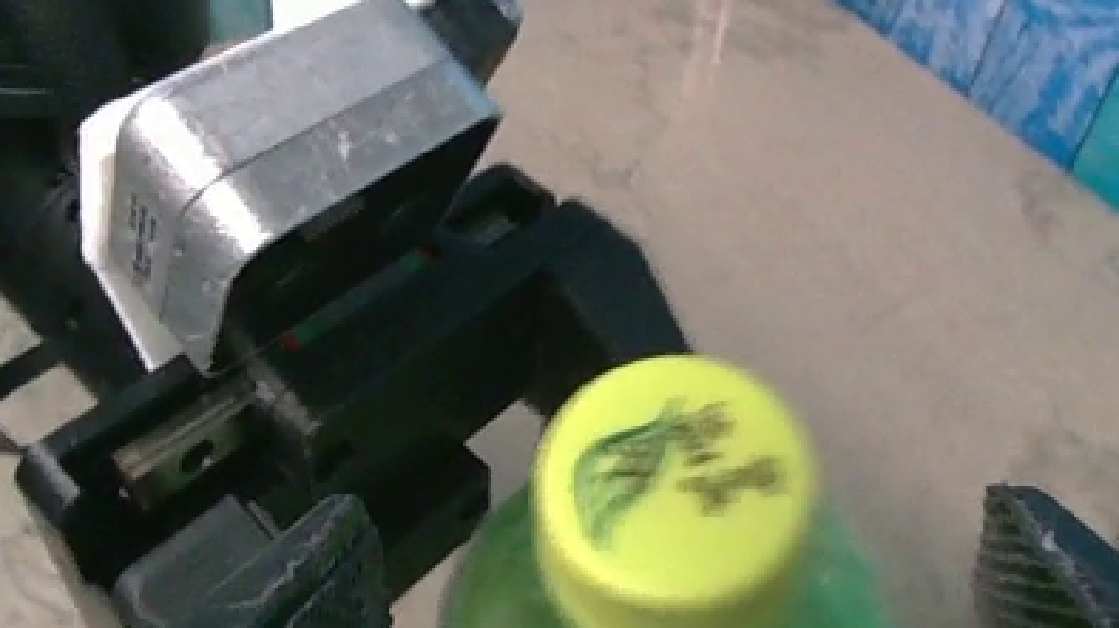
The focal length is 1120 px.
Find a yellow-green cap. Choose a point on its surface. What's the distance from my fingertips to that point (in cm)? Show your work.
Where the fingertips would meet: at (682, 549), depth ~ 9.6 cm
Yellow-green cap: at (674, 475), depth ~ 11.4 cm
Forward = object depth - fingertip depth = 11.4 - 9.6 = 1.8 cm
Right of the fingertips ~ -0.1 cm
Down from the fingertips ~ -0.1 cm
Total distance = sqrt(forward**2 + right**2 + down**2) = sqrt(1.8**2 + (-0.1)**2 + (-0.1)**2) = 1.8 cm
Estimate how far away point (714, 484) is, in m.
0.114
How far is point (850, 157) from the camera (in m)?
0.701
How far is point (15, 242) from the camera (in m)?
0.212
